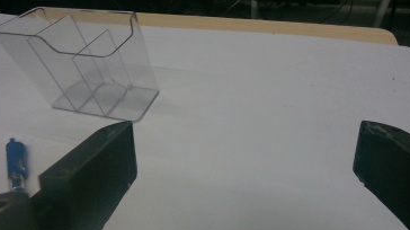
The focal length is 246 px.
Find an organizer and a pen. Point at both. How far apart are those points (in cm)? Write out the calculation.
Organizer: at (88, 66), depth ≈ 22.8 cm
Pen: at (15, 160), depth ≈ 24.0 cm
Difference across the image ≈ 12.1 cm
Depth difference = 24.0 - 22.8 = 1.2 cm
Straight-line distance = √(difference across the image² + depth difference²) = √(12.1² + 1.2²) = 12.2 cm
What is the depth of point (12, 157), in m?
0.24
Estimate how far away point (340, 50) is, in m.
0.35
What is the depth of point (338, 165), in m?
0.22
